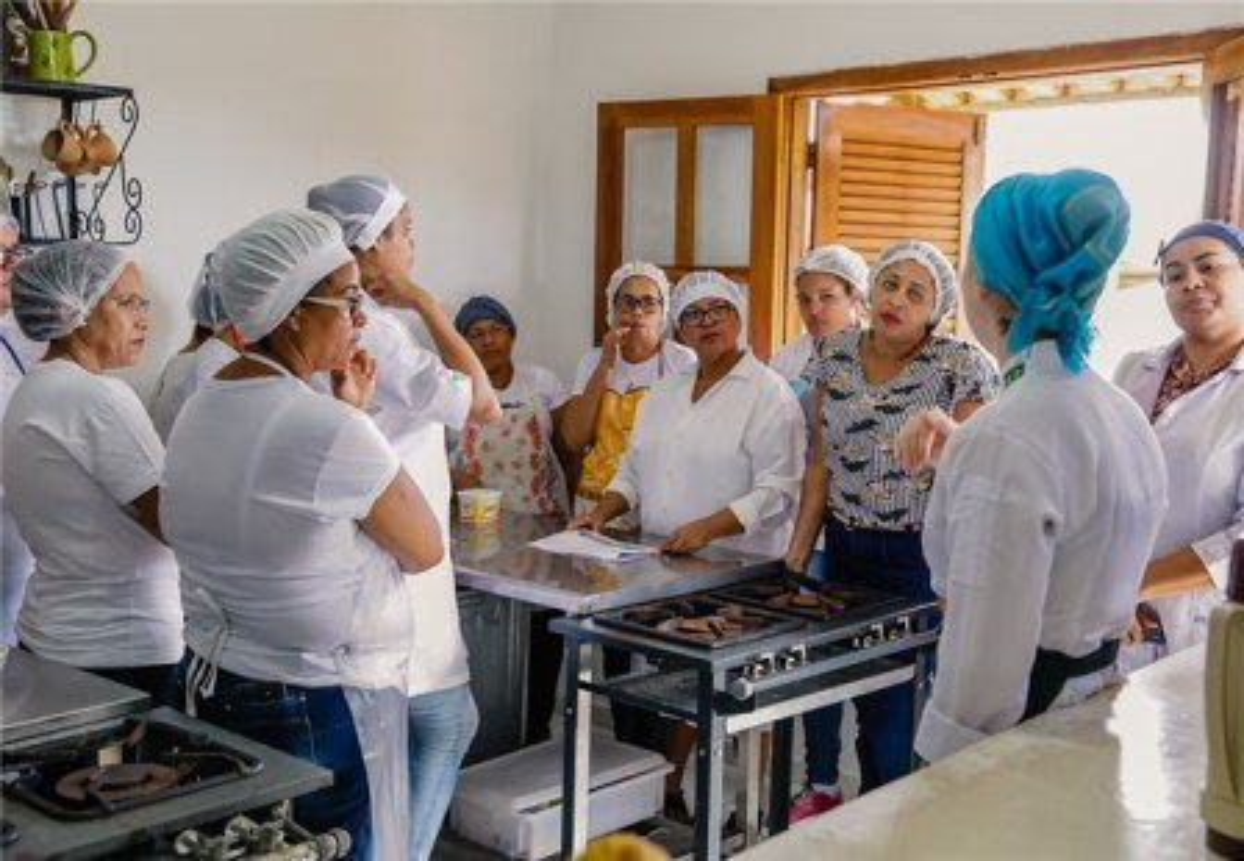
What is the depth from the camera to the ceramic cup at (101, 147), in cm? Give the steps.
Edge pixels: (92, 122), (99, 172)
Real size across the view ≈ 13.1 cm
Size in pixels = √((99 − 92)² + (172 − 122)²) = 50 px
Focal length ≈ 1280 px
Depth = focal length × real size / size in pixels = 1280 × 13.1 / 50 = 335.4 cm
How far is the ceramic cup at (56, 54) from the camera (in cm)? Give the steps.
Edge pixels: (25, 54), (97, 54)
Real size across the view ≈ 18.0 cm
Size in pixels = 97 − 25 = 72 px
Depth = focal length × real size / size in pixels = 1280 × 18.0 / 72 = 320.0 cm
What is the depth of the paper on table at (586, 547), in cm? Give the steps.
Edge pixels: (543, 537), (657, 554)
Real size across the view ≈ 26.1 cm
Size in pixels = √((657 − 543)² + (554 − 537)²) = 115 px
Depth = focal length × real size / size in pixels = 1280 × 26.1 / 115 = 290.5 cm
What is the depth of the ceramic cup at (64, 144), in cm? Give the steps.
Edge pixels: (65, 120), (65, 174)
Real size across the view ≈ 13.6 cm
Size in pixels = 174 − 120 = 54 px
Depth = focal length × real size / size in pixels = 1280 × 13.6 / 54 = 322.4 cm
